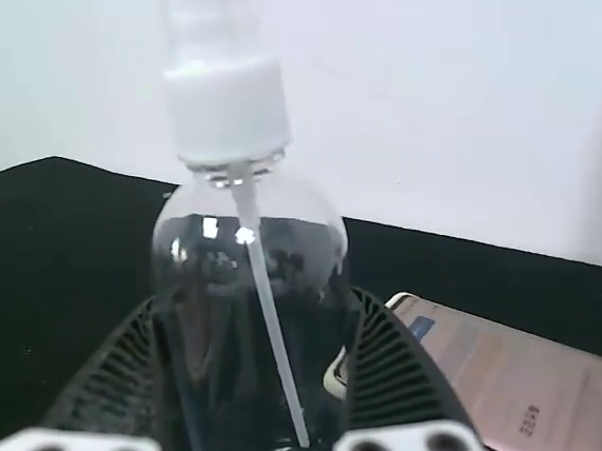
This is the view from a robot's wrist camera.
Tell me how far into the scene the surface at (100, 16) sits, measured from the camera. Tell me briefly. The surface at (100, 16) is at a depth of 39.9 cm.
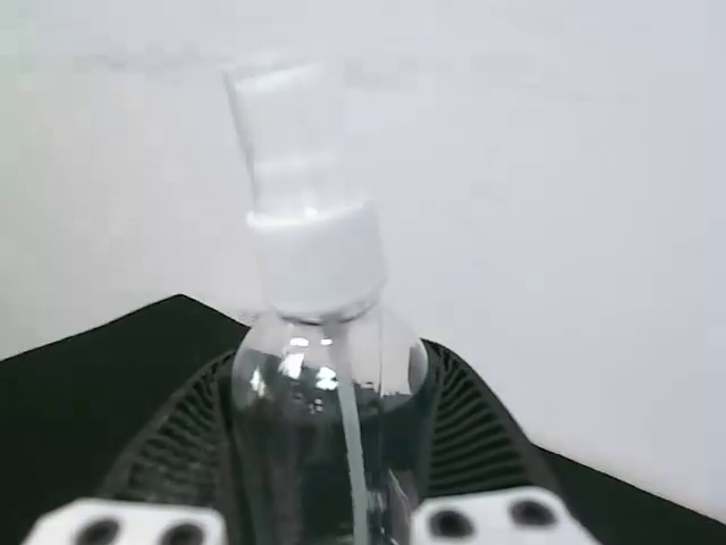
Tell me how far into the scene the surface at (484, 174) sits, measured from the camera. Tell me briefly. The surface at (484, 174) is at a depth of 33.5 cm.
